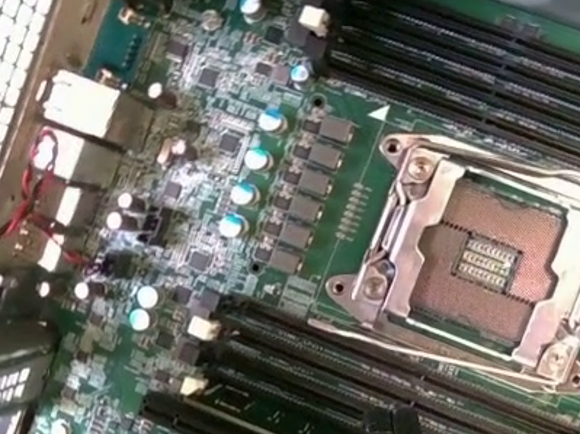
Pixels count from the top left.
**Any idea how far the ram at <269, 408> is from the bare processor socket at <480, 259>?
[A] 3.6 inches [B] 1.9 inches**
[A]

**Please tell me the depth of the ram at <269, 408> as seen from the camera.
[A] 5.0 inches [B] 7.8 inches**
[B]

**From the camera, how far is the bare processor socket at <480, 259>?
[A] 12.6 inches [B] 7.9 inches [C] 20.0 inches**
[B]

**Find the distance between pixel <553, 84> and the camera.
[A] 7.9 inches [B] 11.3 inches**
[A]

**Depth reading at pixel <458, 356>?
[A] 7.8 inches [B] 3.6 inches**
[A]

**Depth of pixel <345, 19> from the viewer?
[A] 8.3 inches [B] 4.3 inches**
[A]

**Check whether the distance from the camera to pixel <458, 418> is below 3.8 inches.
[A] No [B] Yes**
[A]

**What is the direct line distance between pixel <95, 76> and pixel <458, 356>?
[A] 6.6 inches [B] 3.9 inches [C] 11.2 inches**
[A]

